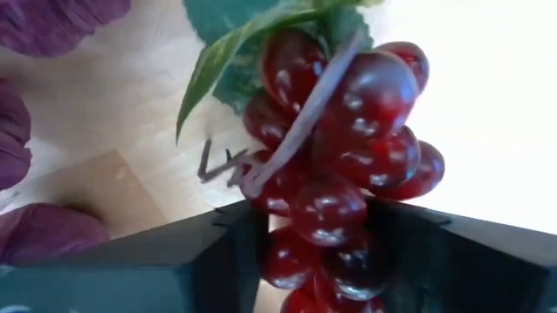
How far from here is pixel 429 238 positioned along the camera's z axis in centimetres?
6.2

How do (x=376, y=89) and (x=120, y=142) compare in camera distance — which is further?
(x=120, y=142)

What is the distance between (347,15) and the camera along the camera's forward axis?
3.26 inches

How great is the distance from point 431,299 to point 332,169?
0.132 feet

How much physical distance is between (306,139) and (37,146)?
0.325 feet

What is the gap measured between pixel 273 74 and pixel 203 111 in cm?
3.6

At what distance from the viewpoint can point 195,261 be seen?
41 millimetres

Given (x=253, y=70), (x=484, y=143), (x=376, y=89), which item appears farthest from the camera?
(x=484, y=143)

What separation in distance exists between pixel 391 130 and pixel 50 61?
0.346ft

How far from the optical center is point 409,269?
0.069 meters

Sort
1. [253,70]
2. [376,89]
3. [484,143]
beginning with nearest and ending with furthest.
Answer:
[376,89] < [253,70] < [484,143]

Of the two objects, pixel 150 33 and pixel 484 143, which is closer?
pixel 150 33

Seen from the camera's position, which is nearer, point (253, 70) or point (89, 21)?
point (89, 21)

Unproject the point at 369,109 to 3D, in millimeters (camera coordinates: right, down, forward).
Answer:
(23, -12, 71)

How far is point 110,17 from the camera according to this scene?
0.246 ft

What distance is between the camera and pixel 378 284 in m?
0.075

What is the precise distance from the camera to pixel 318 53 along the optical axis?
0.077 m

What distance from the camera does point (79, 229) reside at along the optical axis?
10.7 centimetres

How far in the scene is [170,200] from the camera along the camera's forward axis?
12.0 cm

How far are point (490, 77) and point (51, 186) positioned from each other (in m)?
0.173

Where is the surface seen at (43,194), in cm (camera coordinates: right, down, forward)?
(-9.6, 1.6, 11.4)

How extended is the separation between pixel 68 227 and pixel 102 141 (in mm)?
34

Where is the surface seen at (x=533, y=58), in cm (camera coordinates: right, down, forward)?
(9.1, -3.5, 9.9)
